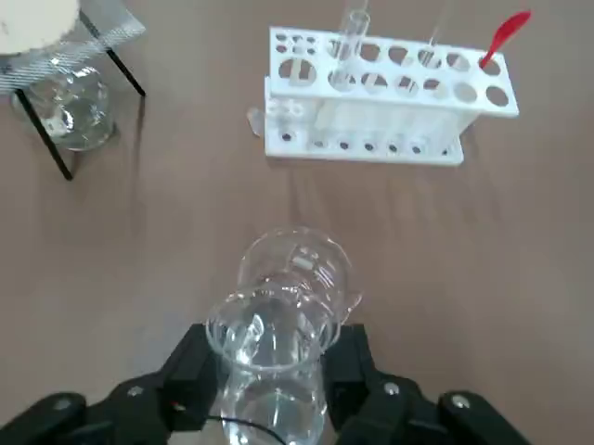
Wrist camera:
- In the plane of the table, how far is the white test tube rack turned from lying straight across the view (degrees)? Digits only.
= 1
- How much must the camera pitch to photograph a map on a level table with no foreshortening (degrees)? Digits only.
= 22
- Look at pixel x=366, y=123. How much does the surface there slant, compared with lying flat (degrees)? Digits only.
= 86
